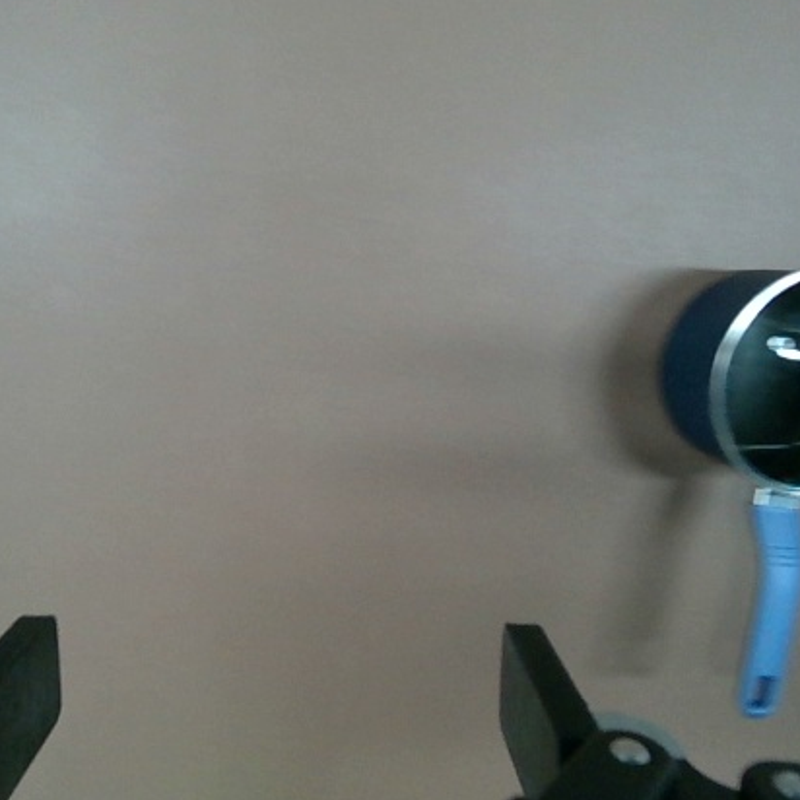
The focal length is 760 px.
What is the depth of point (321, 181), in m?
0.558
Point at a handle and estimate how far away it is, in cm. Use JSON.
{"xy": [777, 513], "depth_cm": 55.9}
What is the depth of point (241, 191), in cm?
55.3
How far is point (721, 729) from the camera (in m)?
0.681
